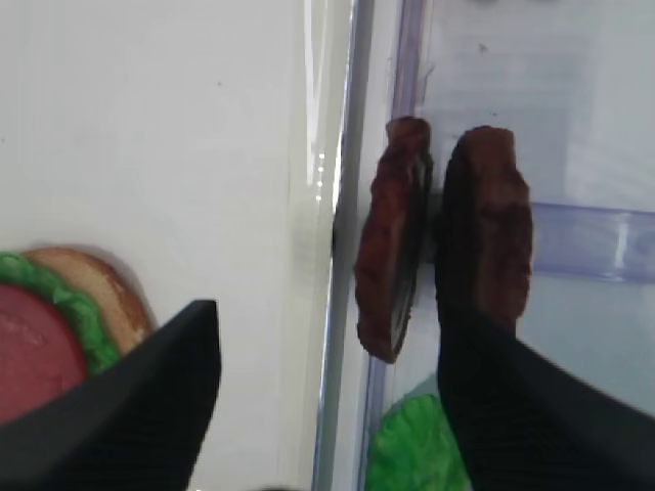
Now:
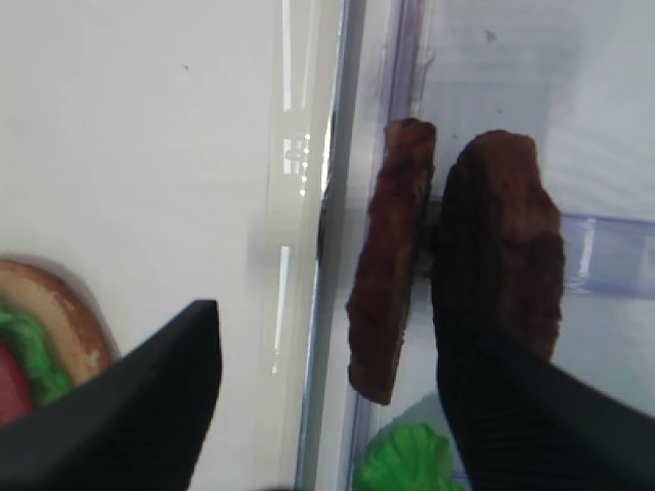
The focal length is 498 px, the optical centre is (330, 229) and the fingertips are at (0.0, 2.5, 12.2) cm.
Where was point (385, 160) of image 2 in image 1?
[385, 150]
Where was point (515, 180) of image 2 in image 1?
[492, 163]
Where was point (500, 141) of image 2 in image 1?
[483, 134]
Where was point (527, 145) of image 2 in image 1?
[504, 136]
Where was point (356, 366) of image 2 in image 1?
[363, 322]
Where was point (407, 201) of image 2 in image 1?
[401, 180]
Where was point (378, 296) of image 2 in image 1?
[378, 256]
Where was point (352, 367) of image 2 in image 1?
[360, 324]
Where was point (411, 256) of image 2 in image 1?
[410, 232]
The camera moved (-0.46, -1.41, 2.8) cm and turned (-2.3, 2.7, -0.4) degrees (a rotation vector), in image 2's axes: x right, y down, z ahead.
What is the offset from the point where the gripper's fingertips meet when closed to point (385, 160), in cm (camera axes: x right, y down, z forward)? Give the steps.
Same point in image 1: (385, 150)
Lens distortion: small
Without the rotation = (385, 150) rotated by (2.3, -2.7, 0.4) degrees = (362, 130)
Parallax in y = 130 - 160 = -30 px
Pixels from centre = 130 - 229 = -99 px
Depth = (focal length * move down - pixels from centre * move ahead) / parallax = (498 * (-1.41) - (-99) * 2.8) / (-30) = (-702.18 - (-277.2)) / (-30) = -424.98 / (-30) = 14.2 cm
Right of the camera = (x - centre x) * depth / focal length = (385 - 330) * 14.2 / 498 = 1.6 cm
Down from the camera = (y - centre y) * depth / focal length = (160 - 229) * 14.2 / 498 = -2.0 cm
Offset = (right, down, depth) - fingertips = (1.6, -2.0, 14.2) - (0.0, 2.5, 12.2) = (1.6, -4.5, 2.0) cm
Is that point where the fingertips would close? no
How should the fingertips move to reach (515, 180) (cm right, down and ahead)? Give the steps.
Same point in image 1: (492, 163)
Lens distortion: small
Without the rotation = (492, 163) rotated by (2.3, -2.7, 0.4) degrees = (468, 145)
Parallax in x = 468 - 515 = -47 px
Pixels from centre = 468 - 330 = 138 px
Depth = (focal length * move right - pixels from centre * move ahead) / parallax = (498 * (-0.46) - 138 * 2.8) / (-47) = (-229.08 - 386.4) / (-47) = -615.48 / (-47) = 13.1 cm
Right of the camera = (x - centre x) * depth / focal length = (515 - 330) * 13.1 / 498 = 4.9 cm
Down from the camera = (y - centre y) * depth / focal length = (180 - 229) * 13.1 / 498 = -1.3 cm
Offset = (right, down, depth) - fingertips = (4.9, -1.3, 13.1) - (0.0, 2.5, 12.2) = (4.9, -3.8, 0.9) cm
Is that point where the fingertips would close? no
